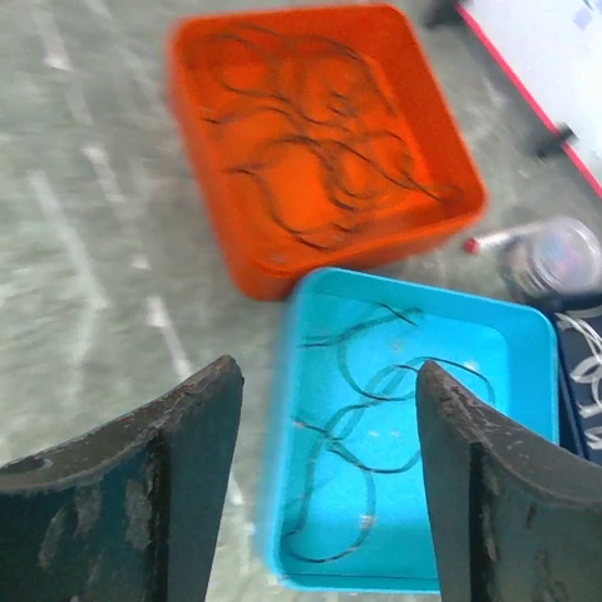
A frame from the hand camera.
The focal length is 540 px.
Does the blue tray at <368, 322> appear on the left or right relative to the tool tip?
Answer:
The blue tray at <368, 322>? right.
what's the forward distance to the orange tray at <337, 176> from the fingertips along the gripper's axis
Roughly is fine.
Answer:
The orange tray at <337, 176>: 26 centimetres.
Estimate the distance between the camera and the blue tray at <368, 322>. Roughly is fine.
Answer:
About 39 centimetres.
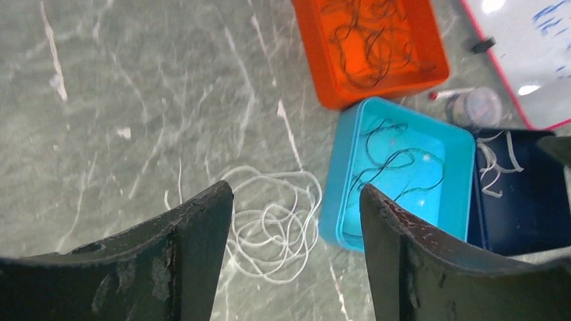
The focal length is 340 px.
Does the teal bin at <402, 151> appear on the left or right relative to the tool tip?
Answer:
The teal bin at <402, 151>? right.
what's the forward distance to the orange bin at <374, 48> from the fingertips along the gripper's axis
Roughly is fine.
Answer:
The orange bin at <374, 48>: 34 centimetres.
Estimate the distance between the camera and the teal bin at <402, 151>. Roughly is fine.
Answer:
About 48 centimetres.
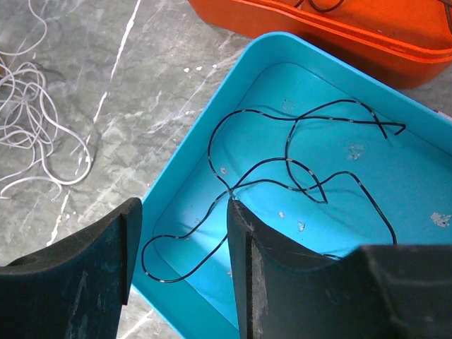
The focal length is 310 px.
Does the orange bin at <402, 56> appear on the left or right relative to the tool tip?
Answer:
The orange bin at <402, 56>? right.
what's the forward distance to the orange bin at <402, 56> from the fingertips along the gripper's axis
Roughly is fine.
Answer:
The orange bin at <402, 56>: 6 centimetres.
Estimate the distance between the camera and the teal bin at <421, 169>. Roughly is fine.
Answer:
About 19 centimetres.
